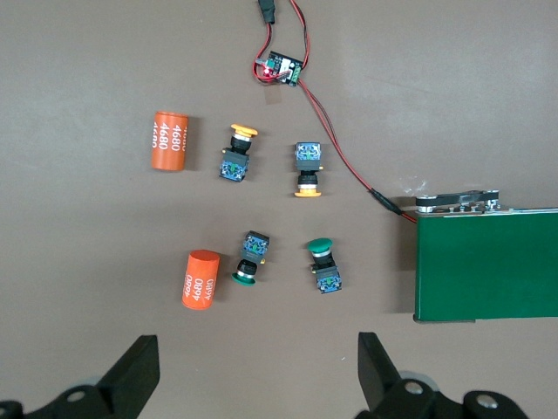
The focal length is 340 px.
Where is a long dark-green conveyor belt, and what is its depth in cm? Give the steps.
Position in the image: (488, 263)
Edges: (486, 190), (486, 319)
Size in pixels = 319 - 190 = 129 px
Actual size: about 17.6 cm
Distance from the camera = focal length * actual size / size in pixels = 340 * 17.6 / 129 = 46.4 cm
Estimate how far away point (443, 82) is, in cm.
47.4
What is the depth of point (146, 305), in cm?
55.9
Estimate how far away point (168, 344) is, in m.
0.570
